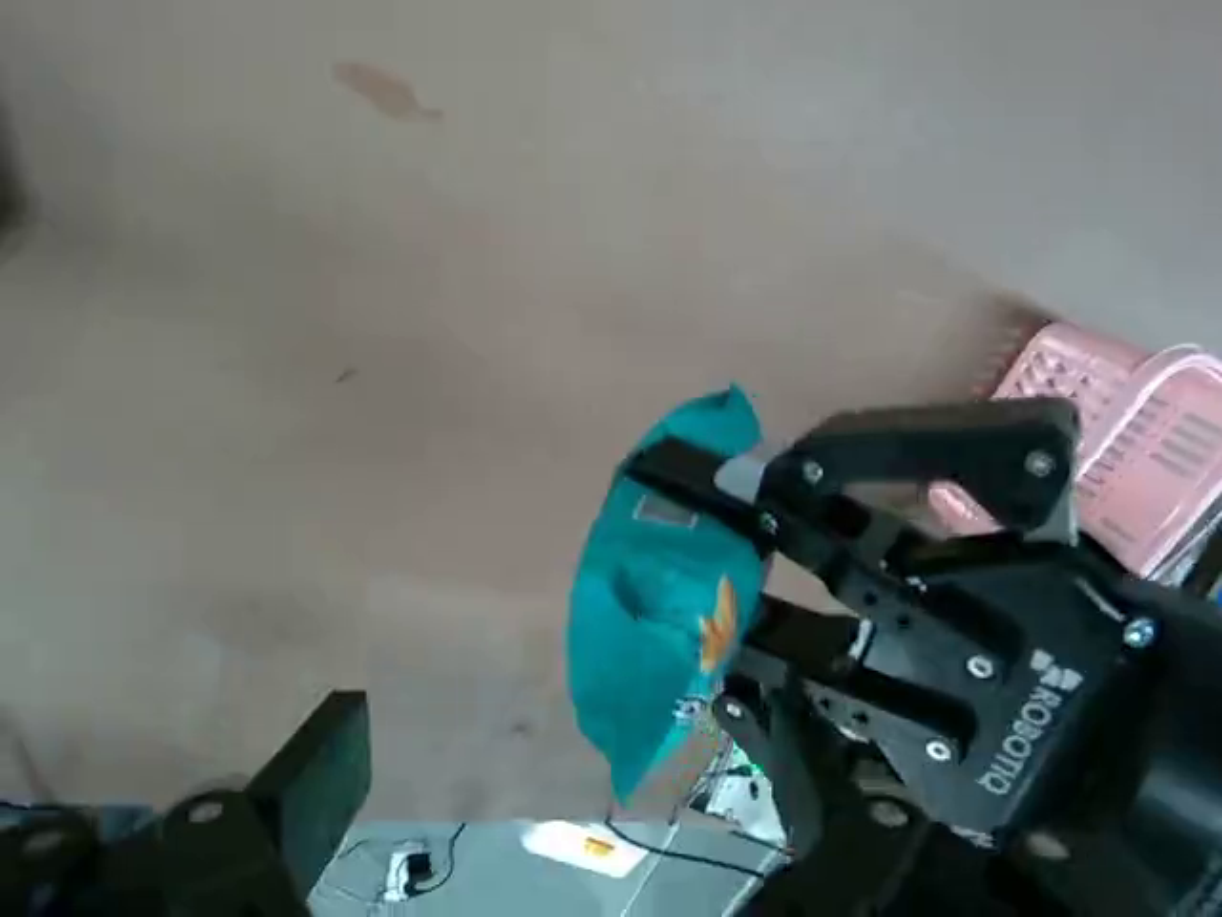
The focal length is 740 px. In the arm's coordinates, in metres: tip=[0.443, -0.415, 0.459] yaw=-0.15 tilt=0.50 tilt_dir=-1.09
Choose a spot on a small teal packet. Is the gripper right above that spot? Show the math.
Small teal packet: pixel (669, 583)
Going straight down, the gripper lands at: (419, 240)
Gap right in the image ≈ 0.028 m
Gap up in the image ≈ 0.011 m (as if seen from straight overhead; perspective puts the point's pixel below the landing spot)
Image right, in the arm's axes = (cos(yaw), sin(yaw)) = (cos(-0.15), sin(-0.15)) = (0.989, -0.149)
Image up, in the arm's axes = (-sin(yaw), cos(yaw)) = (0.149, 0.989)
Move = gap right · image right + gap up · image up = 0.028 · (0.989, -0.149) + 0.011 · (0.149, 0.989) = (0.029, 0.007) m
Target = tip + move = (0.443, -0.415) + (0.029, 0.007) = (0.472, -0.408) m
Length of the move = √(0.029² + 0.007²) = 0.030 m
Lined up (within 0.02 m)? 0.030 ≥ 0.02, so no
